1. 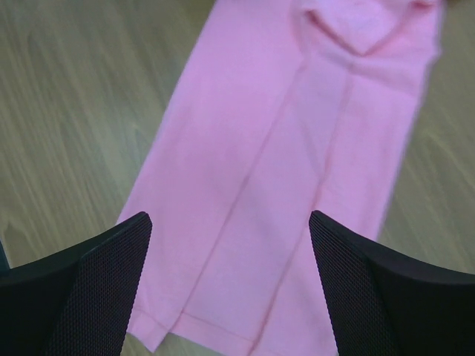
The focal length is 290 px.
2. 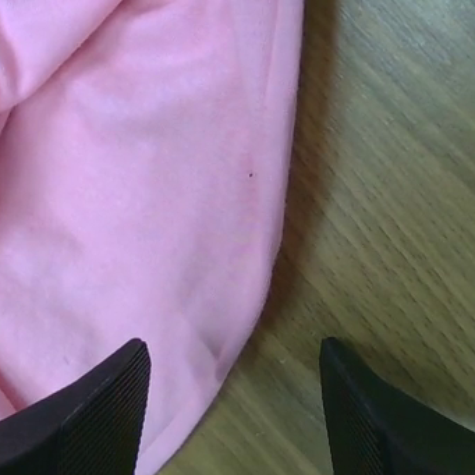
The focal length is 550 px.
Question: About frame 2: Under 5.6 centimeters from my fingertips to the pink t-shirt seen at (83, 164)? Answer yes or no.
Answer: no

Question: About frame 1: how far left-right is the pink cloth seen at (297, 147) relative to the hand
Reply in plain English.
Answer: To be in line with the pink cloth seen at (297, 147), the fingertips should slide 6.7 centimeters right.

